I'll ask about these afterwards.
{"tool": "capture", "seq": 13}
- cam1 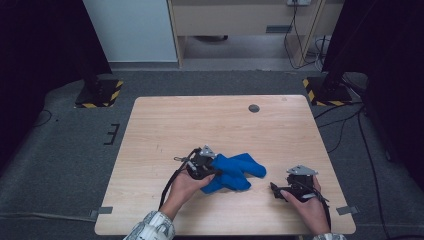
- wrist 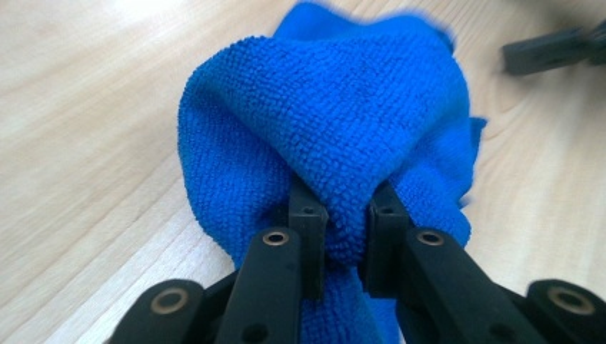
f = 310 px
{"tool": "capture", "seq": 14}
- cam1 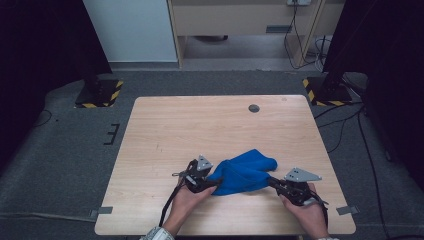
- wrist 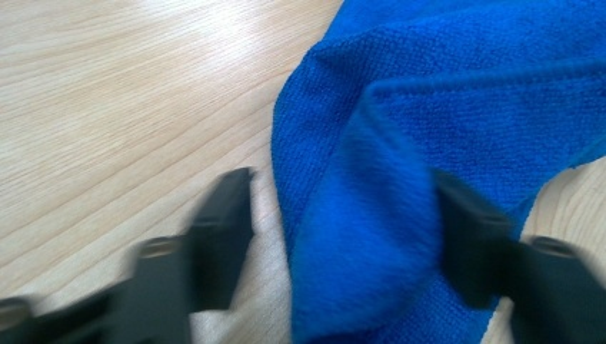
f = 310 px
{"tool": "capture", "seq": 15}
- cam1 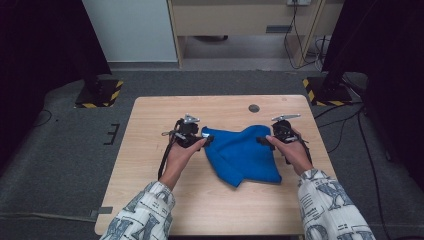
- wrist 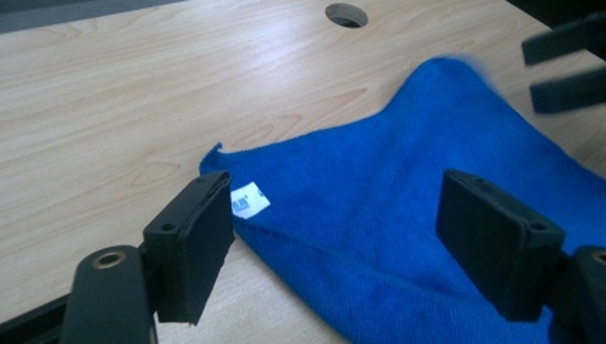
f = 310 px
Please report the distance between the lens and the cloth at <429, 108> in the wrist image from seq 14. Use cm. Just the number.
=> 9.9
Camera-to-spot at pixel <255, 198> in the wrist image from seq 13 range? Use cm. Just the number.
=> 9.6
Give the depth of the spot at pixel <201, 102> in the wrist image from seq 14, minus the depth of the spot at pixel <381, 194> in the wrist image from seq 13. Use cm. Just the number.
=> 7.0
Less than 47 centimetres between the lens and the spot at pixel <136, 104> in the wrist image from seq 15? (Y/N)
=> Y.
